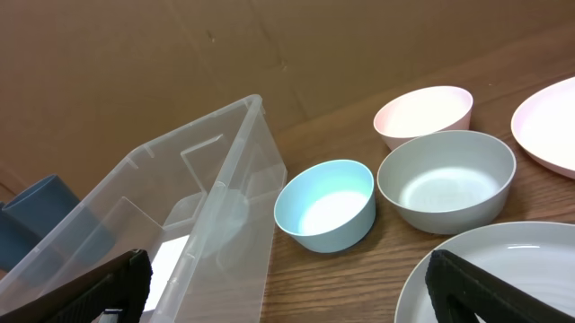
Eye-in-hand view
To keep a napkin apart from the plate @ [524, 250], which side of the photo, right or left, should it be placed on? left
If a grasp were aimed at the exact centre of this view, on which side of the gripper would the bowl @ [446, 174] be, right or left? right
